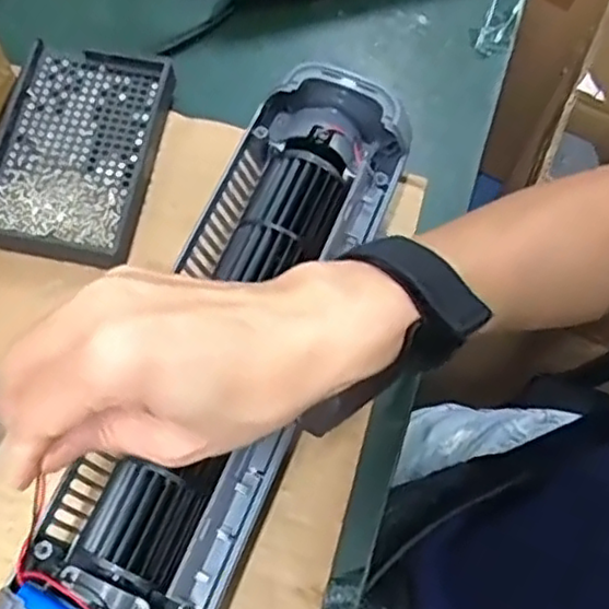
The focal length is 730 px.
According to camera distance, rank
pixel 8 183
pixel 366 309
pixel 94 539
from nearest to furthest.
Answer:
pixel 366 309 → pixel 94 539 → pixel 8 183

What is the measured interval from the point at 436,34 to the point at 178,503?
0.36m

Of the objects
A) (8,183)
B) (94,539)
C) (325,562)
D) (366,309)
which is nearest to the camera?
(366,309)

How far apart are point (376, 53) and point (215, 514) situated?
319 millimetres

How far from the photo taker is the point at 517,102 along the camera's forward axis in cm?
113.6

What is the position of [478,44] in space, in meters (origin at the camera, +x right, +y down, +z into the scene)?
(0.116, -0.176, 0.503)

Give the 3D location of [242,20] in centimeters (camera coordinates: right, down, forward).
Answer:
(-4.3, -19.2, 49.1)

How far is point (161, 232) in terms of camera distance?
1.413 ft

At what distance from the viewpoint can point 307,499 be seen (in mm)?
378

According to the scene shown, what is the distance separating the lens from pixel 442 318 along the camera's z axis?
0.901 ft

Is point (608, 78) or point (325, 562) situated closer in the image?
point (325, 562)

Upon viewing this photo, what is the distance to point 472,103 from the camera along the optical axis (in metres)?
0.48

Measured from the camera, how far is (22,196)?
1.349 feet

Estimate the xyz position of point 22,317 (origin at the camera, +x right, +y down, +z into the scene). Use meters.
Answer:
(-0.159, 0.007, 0.402)

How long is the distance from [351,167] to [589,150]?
64.0 centimetres

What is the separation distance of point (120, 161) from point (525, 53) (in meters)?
0.80

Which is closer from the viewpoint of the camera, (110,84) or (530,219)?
(530,219)

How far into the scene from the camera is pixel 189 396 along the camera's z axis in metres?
0.24

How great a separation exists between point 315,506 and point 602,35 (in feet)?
2.34

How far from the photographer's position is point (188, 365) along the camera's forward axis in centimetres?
24.2

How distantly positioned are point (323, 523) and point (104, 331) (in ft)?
0.61

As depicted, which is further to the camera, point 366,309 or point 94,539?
point 94,539

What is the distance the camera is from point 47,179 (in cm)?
41.8
